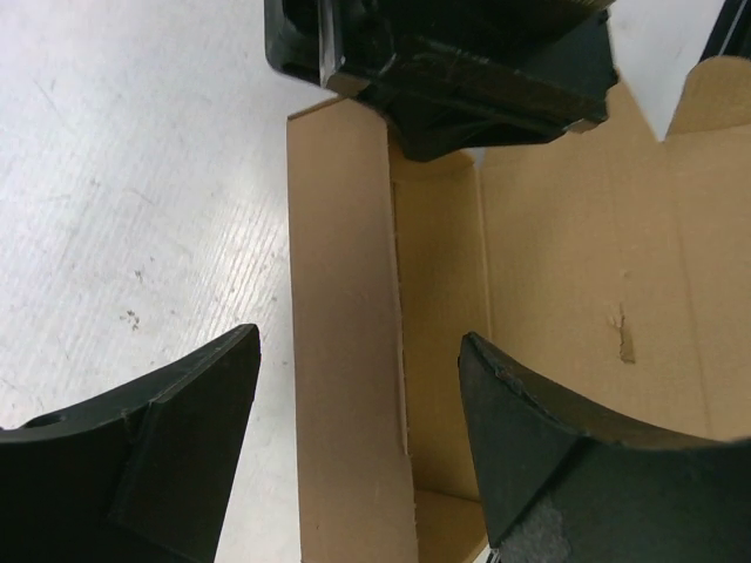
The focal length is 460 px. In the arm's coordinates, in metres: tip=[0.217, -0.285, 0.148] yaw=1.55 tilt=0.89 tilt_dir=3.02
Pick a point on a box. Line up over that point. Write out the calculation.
Box: at (590, 251)
Spot straight below the gripper: (355, 336)
Gap right in the image ~ 0.117 m
Gap up in the image ~ 0.034 m
Image right, in the arm's axes = (cos(yaw), sin(yaw)) = (cos(1.55), sin(1.55)) = (0.021, 1.000)
Image up, in the arm's axes = (-sin(yaw), cos(yaw)) = (-1.000, 0.021)
Move = gap right * image right + gap up * image up = 0.117 * (0.021, 1.000) + 0.034 * (-1.000, 0.021) = (-0.032, 0.118) m
Goal = tip + move = (0.217, -0.285) + (-0.032, 0.118) = (0.185, -0.167) m
Length of the move = sqrt((-0.032)**2 + 0.118**2) = 0.122 m
Already lined up (within 0.02 m)? 0.122 >= 0.02, so no
